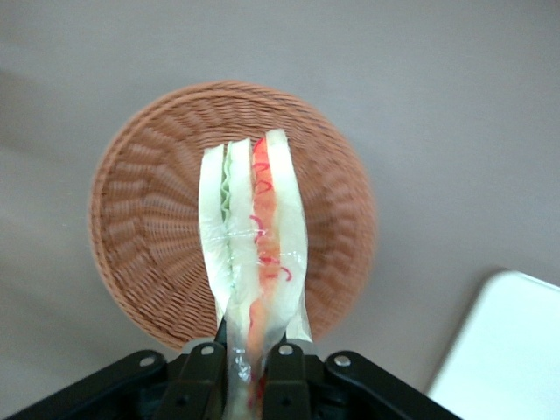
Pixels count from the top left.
Verify: the sandwich @ 252,235 has smaller depth from the camera than the basket @ 150,235. Answer yes or no. Answer: Yes.
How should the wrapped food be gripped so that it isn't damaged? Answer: Hold it gently with light pressure, since squeezing hard could crush it or tear the clear wrapper.
i need the depth for the surface at 106,136
Answer in centimetres. A rough figure will do. Don't use digits. Answer: Thirty-nine centimetres.
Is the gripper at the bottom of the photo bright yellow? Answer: No, the gripper is black.
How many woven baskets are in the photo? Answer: There is one woven basket.
How far off is the tray @ 507,351 from the sandwich @ 252,235, in centimetres? A rough figure will do. Don't use digits. Answer: Forty-two centimetres.
If I'm looking through this camera, how far away is the tray @ 507,351, in centimetres? A rough figure will do. Don't use digits. Answer: Forty-one centimetres.
